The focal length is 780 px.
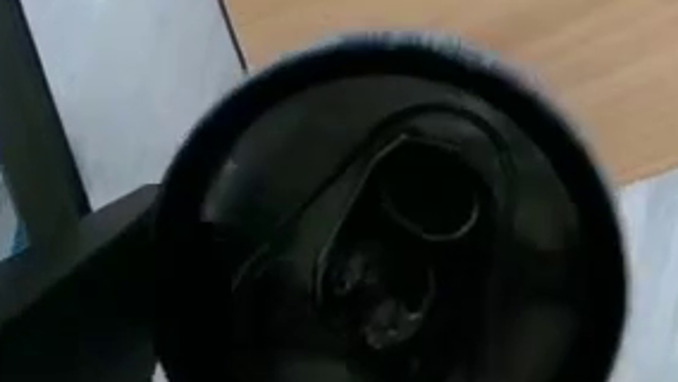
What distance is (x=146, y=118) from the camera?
29.2 cm

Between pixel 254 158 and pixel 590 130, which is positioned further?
pixel 590 130

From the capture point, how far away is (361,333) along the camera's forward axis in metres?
0.087

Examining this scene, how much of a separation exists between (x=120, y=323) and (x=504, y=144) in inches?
1.84

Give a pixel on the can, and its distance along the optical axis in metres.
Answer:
(385, 275), 0.085 metres

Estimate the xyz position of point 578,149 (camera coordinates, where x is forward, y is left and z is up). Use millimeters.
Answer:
(80, -25, 4)

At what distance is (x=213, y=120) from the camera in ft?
0.279

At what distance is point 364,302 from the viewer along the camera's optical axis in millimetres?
86

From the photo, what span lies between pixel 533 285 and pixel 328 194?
2.5 centimetres

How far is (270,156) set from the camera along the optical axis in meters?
0.088

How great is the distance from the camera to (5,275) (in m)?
0.079

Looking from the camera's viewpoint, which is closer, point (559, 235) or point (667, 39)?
point (559, 235)

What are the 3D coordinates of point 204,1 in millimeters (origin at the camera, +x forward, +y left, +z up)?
(281, 49, 69)

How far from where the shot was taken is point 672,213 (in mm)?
270

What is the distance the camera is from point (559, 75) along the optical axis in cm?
22.1

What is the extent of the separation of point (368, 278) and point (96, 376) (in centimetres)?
3.0

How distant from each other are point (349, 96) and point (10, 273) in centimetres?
3.9

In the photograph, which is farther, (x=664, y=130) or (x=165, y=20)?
(x=165, y=20)
